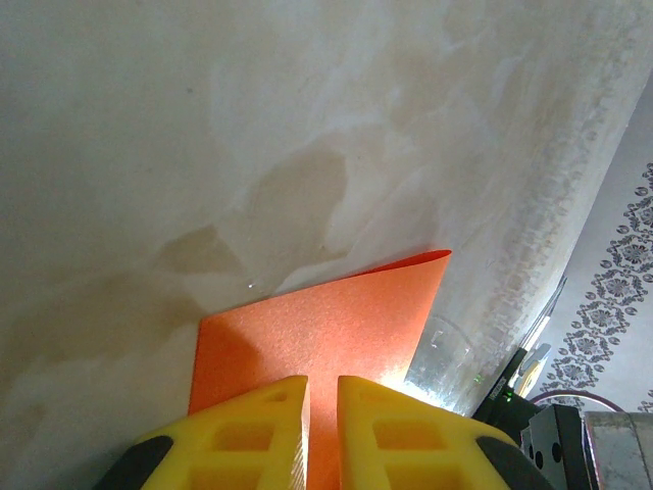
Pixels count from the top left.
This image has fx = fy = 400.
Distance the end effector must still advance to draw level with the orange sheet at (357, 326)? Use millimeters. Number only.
19
